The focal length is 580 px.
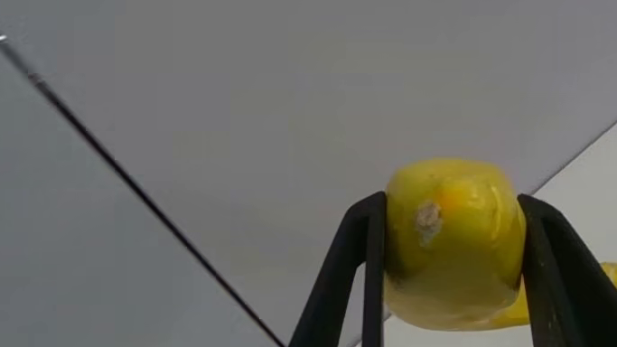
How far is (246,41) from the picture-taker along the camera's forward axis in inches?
11.34

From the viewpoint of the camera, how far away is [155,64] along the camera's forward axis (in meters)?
0.27

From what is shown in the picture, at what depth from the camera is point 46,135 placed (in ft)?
0.87

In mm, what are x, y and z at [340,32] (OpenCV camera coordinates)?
(18, -73, 312)

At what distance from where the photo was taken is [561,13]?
0.40m

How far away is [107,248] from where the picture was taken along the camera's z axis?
30.3 centimetres

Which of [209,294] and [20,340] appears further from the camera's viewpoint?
[209,294]

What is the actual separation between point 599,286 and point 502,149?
1.199 ft

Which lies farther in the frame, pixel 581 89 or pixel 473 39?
pixel 581 89

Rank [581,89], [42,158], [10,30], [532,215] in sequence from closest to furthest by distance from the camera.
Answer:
[532,215] → [10,30] → [42,158] → [581,89]

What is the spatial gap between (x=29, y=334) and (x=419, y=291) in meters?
0.25

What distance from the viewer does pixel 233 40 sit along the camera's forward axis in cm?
28.5

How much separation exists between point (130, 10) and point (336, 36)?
10.3cm

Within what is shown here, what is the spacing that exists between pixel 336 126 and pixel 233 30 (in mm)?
86

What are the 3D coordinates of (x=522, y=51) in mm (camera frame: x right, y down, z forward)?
(149, -85, 396)

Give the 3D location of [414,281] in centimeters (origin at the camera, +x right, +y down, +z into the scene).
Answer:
(2.1, 2.2, 11.3)

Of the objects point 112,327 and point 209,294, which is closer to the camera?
point 112,327

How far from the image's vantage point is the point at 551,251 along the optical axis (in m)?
0.10

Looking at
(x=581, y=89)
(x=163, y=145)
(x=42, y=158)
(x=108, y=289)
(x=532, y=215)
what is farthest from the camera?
(x=581, y=89)

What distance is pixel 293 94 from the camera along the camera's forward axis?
316mm

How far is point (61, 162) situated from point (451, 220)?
21.3 centimetres

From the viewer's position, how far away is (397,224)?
0.12 metres
